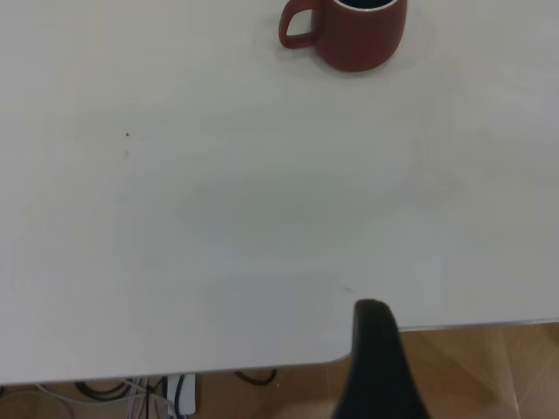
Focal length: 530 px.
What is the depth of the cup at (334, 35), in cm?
52.6
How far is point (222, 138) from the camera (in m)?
0.538
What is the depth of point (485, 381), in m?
1.293
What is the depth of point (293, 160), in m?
0.527
